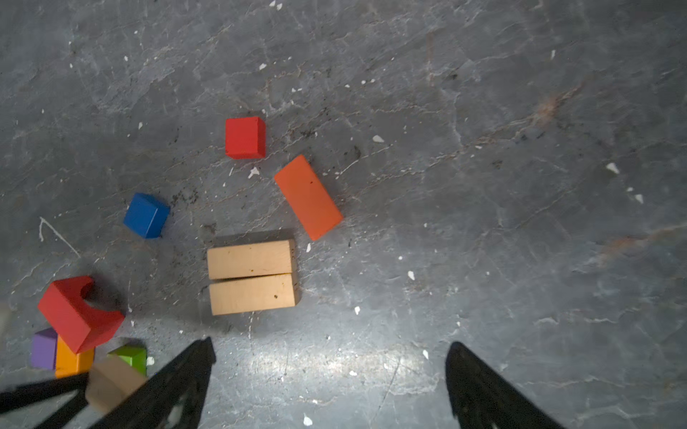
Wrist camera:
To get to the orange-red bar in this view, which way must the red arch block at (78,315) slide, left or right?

right

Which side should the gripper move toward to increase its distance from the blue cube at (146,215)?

right

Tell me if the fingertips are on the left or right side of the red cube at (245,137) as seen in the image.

right

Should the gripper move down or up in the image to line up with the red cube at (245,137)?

up

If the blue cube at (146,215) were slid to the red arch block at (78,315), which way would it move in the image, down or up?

down

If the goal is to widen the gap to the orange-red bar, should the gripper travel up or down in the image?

down

